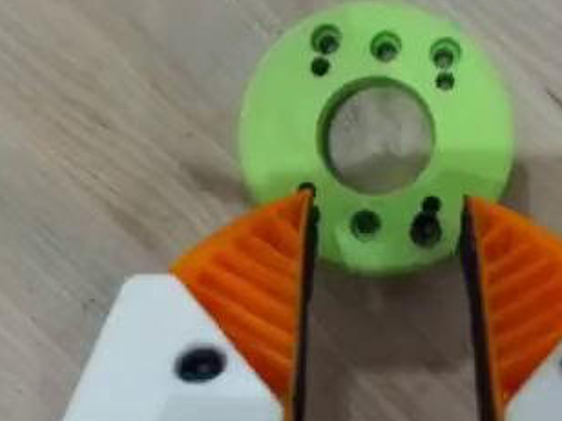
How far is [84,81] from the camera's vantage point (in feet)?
0.821

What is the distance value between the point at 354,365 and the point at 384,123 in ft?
0.278

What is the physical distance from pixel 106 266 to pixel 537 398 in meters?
0.165

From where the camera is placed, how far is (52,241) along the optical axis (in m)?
0.250

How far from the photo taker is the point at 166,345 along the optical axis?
0.496ft

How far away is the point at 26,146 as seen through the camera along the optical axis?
0.830ft

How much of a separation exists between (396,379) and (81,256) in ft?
0.390

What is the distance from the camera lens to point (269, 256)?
0.602 feet

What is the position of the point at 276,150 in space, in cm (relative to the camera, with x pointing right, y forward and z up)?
(-0.1, 21.7, 1.9)

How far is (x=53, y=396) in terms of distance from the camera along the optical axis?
0.249 meters

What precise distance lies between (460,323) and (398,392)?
32 mm

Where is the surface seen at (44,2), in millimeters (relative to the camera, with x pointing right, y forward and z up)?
(-84, 254, 75)

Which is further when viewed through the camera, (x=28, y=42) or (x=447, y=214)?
(x=28, y=42)

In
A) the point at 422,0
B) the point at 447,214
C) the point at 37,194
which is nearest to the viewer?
the point at 447,214

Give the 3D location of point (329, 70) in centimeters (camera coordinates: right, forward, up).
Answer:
(1.6, 22.3, 4.7)

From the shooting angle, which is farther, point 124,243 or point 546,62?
point 124,243

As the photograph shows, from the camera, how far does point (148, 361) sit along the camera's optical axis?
0.482 ft

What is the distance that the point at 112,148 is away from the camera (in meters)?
0.248

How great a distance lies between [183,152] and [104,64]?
0.043 meters

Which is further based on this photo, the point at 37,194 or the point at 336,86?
the point at 37,194

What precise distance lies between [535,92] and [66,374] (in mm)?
192

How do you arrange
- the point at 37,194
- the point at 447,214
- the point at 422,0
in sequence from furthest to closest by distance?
the point at 37,194
the point at 422,0
the point at 447,214

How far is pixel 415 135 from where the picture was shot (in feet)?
0.739
